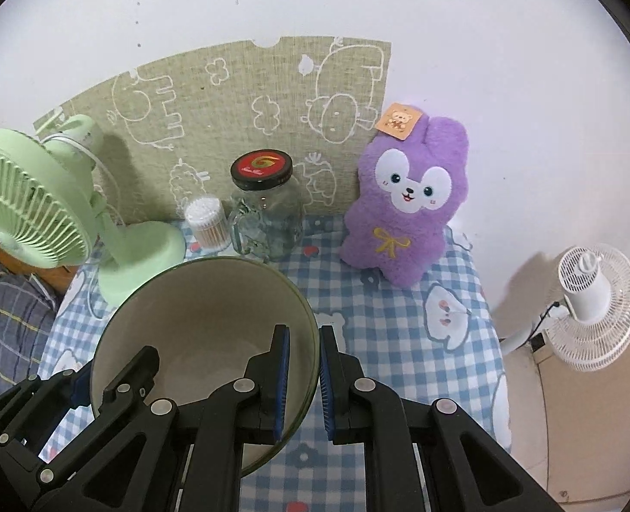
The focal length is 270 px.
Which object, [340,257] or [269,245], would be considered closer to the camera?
[269,245]

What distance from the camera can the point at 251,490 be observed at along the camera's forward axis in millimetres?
184

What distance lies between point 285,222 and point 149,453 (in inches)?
11.57

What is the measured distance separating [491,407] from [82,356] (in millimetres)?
559

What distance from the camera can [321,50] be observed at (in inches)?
9.17

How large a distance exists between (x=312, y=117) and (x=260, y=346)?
275 mm

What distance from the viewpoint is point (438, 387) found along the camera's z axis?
10.14 inches

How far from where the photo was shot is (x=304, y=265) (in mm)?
369

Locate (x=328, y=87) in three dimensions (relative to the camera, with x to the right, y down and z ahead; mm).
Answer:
(18, -201, 270)

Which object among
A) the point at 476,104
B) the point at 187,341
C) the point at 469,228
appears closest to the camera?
the point at 187,341

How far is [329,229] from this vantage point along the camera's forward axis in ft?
1.343

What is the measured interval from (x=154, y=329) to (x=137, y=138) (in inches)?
12.49

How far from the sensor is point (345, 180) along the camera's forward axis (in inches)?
14.71

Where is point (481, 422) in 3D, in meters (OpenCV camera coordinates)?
(0.200, 0.191, 0.222)

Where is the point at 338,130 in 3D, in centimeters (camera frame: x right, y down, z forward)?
(3.2, -16.1, 31.5)

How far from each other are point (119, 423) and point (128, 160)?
0.406 meters

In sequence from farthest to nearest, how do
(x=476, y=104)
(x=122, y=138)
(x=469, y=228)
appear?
1. (x=469, y=228)
2. (x=122, y=138)
3. (x=476, y=104)

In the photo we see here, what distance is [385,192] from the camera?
11.30 inches

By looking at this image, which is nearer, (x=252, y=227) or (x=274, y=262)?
(x=252, y=227)

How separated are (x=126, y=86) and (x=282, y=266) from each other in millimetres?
348

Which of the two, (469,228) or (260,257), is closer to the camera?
(260,257)

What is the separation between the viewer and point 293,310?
0.419ft

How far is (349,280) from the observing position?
0.350 metres
